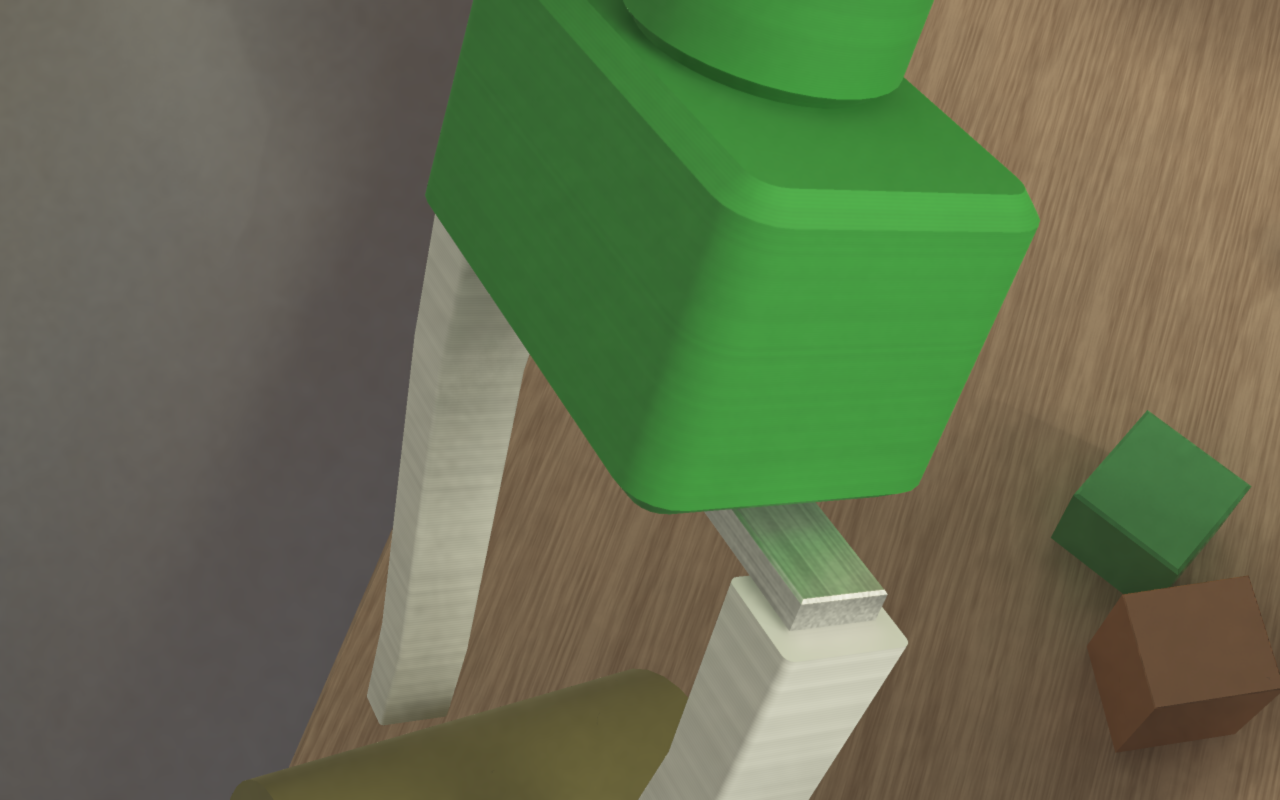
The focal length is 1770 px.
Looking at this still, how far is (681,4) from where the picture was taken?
0.24 meters

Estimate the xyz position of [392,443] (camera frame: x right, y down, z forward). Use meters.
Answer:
(-0.168, 0.029, 1.198)

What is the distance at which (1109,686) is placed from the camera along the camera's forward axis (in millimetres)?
630

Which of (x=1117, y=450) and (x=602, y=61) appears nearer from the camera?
(x=602, y=61)

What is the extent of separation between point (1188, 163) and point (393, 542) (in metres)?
0.48

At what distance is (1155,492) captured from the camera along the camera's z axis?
2.063 ft

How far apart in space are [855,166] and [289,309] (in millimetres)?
739

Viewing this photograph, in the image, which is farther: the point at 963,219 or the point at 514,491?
the point at 514,491

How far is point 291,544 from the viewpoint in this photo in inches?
41.64

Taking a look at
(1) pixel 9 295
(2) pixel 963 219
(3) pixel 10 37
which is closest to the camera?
(2) pixel 963 219

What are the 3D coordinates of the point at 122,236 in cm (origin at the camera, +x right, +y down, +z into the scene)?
(-21.5, -6.8, 73.6)

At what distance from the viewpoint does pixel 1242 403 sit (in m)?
0.69

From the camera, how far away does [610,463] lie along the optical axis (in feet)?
0.81

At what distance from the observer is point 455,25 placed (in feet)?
3.50

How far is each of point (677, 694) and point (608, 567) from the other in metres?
0.30

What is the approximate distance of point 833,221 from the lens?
0.23 metres

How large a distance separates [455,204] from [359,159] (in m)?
0.71

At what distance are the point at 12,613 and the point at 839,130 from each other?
589 millimetres

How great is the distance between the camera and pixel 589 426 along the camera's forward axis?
9.97 inches

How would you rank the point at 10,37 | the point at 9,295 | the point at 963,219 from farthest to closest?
the point at 9,295 > the point at 10,37 > the point at 963,219

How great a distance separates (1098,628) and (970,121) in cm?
22.7

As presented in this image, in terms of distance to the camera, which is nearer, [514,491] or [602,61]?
[602,61]

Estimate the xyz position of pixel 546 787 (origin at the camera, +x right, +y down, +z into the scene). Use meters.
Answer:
(-0.018, 0.075, 0.341)
